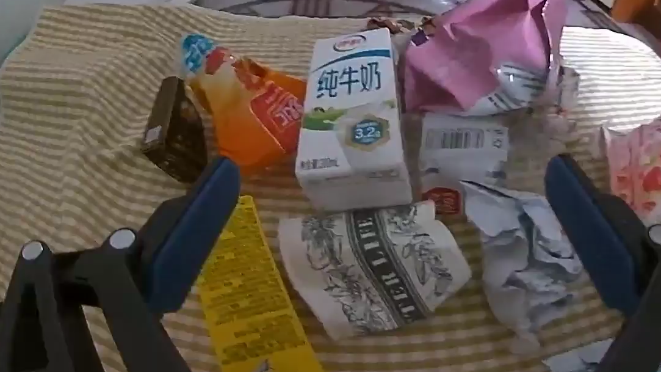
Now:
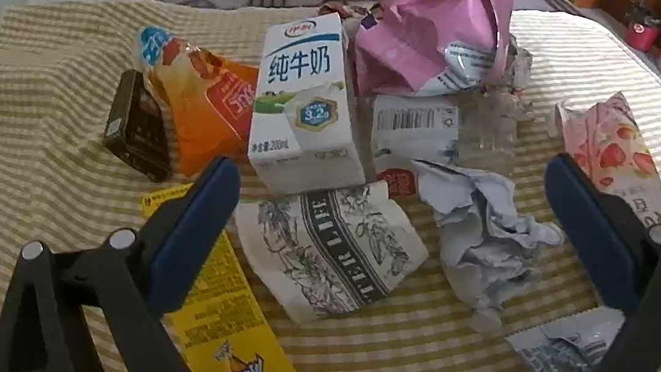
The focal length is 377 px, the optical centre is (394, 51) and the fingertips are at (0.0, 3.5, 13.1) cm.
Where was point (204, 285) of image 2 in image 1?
[246, 303]
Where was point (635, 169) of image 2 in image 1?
out of view
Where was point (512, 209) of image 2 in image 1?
[558, 233]
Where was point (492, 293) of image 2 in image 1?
[533, 317]
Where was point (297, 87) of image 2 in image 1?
[347, 104]
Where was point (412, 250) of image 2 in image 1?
[457, 271]
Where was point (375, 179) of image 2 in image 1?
[422, 198]
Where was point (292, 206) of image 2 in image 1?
[337, 224]
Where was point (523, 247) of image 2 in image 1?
[567, 272]
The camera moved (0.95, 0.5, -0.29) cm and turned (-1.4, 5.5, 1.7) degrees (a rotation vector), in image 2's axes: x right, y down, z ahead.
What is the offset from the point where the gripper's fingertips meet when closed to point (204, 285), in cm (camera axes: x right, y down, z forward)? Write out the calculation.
Same point in image 1: (246, 303)
Lens distortion: too large to triangulate
Depth by eye ≈ 11.7 cm
Right of the camera ≈ -7.7 cm
Down from the camera ≈ 9.5 cm
Offset = (right, down, depth) - fingertips = (-7.7, 9.5, 11.7) - (0.0, 3.5, 13.1) = (-7.7, 6.0, -1.4) cm
Between the fingers? no
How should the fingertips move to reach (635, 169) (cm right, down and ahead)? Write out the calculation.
Same point in image 1: out of view, so can't triangulate
Depth by eye ≈ 19.6 cm
Right of the camera ≈ 15.4 cm
Down from the camera ≈ 7.5 cm
Offset = (right, down, depth) - fingertips = (15.4, 7.5, 19.6) - (0.0, 3.5, 13.1) = (15.4, 4.0, 6.5) cm
Between the fingers? no
